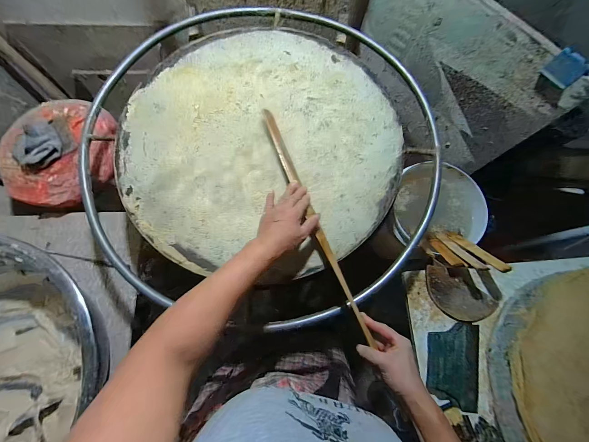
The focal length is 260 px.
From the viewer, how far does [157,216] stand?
1.773 ft

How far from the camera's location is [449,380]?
622 mm

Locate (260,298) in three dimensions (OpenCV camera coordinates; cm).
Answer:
(-11.8, 27.0, 90.4)

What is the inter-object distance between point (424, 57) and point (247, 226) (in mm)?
738

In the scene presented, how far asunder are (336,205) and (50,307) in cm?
76.3

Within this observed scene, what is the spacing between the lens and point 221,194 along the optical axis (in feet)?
1.81

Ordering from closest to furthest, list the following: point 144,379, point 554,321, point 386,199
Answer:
point 144,379 → point 386,199 → point 554,321

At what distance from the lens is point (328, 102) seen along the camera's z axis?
612 millimetres

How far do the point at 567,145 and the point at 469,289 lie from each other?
0.66 meters

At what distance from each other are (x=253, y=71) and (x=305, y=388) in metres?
0.69

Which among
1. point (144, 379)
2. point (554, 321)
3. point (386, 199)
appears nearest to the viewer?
point (144, 379)

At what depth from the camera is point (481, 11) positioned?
620mm

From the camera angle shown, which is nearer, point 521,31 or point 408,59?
point 521,31

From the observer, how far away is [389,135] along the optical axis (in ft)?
1.95

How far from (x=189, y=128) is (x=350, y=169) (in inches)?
14.77

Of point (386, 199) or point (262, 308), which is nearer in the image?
point (386, 199)

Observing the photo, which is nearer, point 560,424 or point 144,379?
point 144,379

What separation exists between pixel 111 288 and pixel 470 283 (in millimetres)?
956

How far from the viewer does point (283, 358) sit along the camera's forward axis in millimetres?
700

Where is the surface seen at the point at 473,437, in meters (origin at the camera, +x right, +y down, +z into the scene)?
(0.413, 0.498, 0.598)

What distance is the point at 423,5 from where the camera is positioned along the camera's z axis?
27.49 inches

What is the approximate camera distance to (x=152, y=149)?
57.9 cm

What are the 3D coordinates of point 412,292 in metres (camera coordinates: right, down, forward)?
(0.308, 0.186, 0.677)
